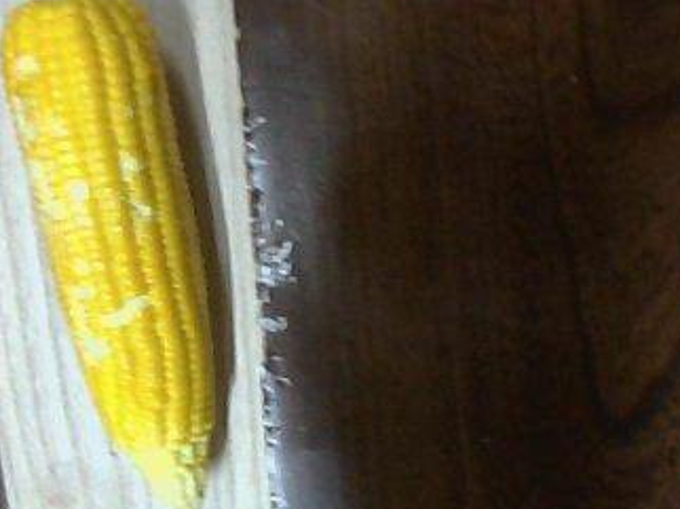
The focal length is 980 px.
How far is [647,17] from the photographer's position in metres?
0.258

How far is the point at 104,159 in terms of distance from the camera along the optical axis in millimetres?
312

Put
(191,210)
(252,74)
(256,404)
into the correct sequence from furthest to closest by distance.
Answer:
(256,404)
(191,210)
(252,74)

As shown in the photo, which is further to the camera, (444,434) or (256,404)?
(256,404)

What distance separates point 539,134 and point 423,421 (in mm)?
90

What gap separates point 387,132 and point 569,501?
125 mm

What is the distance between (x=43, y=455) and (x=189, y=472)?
2.86 inches

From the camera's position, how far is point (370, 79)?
0.863 ft

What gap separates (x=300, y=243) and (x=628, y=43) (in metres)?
0.105

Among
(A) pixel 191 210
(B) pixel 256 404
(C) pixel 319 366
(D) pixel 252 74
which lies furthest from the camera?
(B) pixel 256 404

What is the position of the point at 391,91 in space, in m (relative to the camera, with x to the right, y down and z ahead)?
(0.014, -0.044, 0.264)

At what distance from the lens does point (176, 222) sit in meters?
0.331

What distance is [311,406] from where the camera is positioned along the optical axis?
28.7 cm

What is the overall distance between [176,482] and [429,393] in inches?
4.79

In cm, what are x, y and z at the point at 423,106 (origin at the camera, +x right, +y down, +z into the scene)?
(2.3, -4.0, 26.5)

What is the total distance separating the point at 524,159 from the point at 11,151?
0.193 m

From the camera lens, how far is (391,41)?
26.1cm

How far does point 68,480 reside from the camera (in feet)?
1.312

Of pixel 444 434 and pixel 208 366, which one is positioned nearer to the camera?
pixel 444 434

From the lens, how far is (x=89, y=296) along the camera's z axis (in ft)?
1.067

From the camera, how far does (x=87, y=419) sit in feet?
1.288

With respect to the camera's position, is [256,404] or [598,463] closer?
[598,463]

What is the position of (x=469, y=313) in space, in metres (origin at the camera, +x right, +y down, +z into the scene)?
(0.037, 0.017, 0.278)
